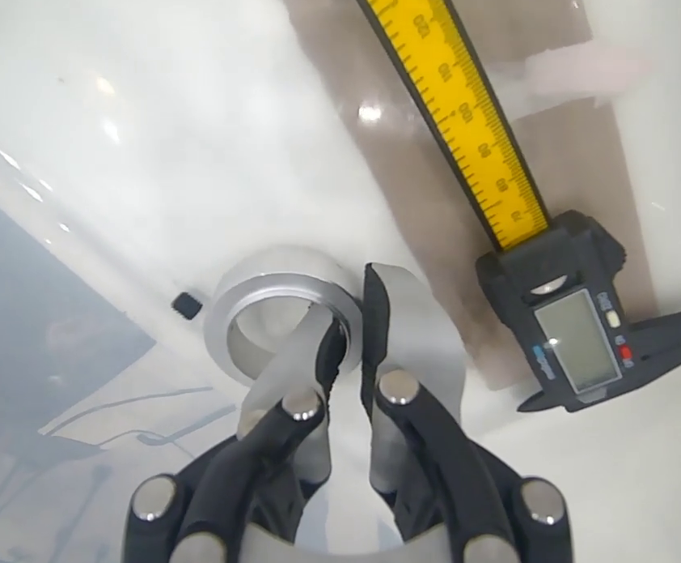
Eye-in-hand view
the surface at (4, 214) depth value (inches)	4.5
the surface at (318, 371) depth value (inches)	3.9
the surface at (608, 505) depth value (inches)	7.2
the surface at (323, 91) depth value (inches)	3.7
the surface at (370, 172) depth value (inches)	4.1
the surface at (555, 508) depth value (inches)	2.5
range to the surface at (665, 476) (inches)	6.7
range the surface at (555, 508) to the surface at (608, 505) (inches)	6.9
